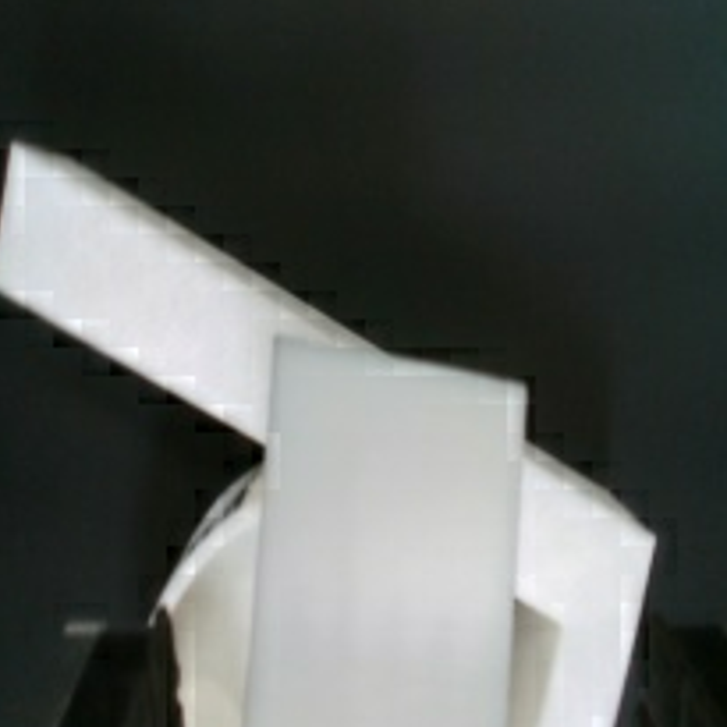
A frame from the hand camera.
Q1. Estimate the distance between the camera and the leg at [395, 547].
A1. Somewhere near 7.4 cm.

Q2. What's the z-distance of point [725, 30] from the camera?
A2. 16.7 cm.

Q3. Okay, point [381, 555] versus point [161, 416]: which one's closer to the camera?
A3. Point [381, 555] is the nearer one.

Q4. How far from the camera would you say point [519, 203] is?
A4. Close to 16.8 cm.

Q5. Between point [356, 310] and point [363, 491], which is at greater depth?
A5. point [356, 310]

